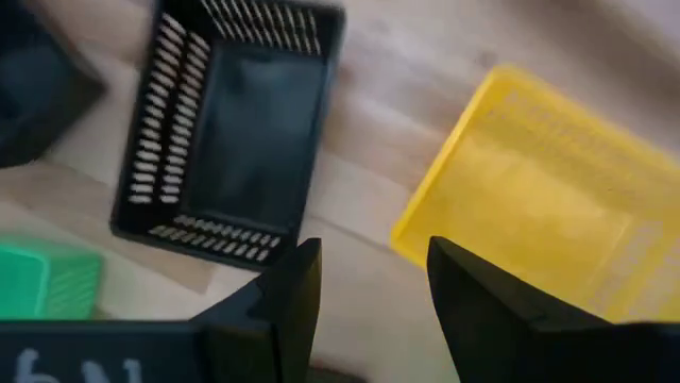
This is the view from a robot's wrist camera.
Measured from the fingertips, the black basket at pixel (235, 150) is 0.170 meters away.
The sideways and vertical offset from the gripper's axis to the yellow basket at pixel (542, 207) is 0.125 meters to the right and 0.035 meters down.
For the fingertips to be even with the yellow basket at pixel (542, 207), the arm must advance 0.118 meters.
